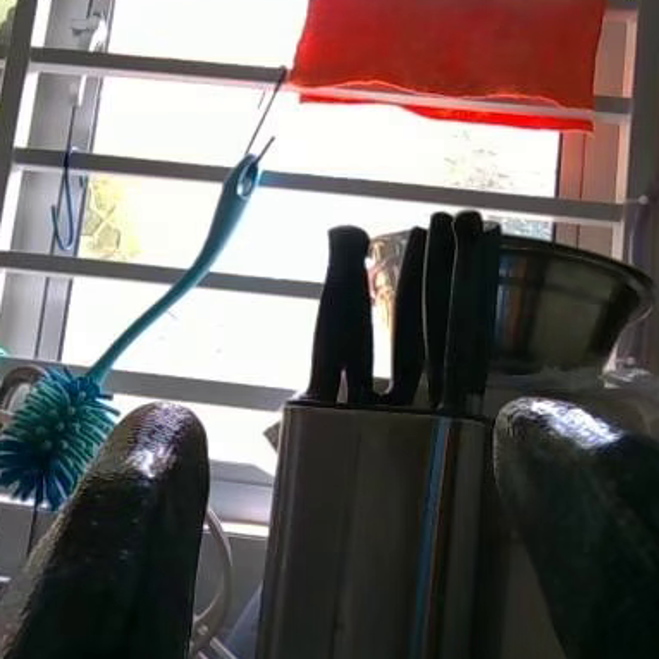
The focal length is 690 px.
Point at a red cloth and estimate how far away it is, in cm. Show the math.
Location: (451, 45)
Edges: (302, 35), (596, 61)
Span in the image = sqrt((596 - 302)**2 + (61 - 35)**2) = 295 px
True span ~ 28.8 cm
Distance from the camera = focal length * true span / span in the image = 690 * 28.8 / 295 = 67.4 cm
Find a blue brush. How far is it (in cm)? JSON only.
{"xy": [57, 441], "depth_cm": 43.5}
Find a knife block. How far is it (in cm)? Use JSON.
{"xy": [363, 577], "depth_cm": 32.5}
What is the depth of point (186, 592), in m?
0.080
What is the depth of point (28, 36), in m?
0.692
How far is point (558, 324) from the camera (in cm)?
45.6
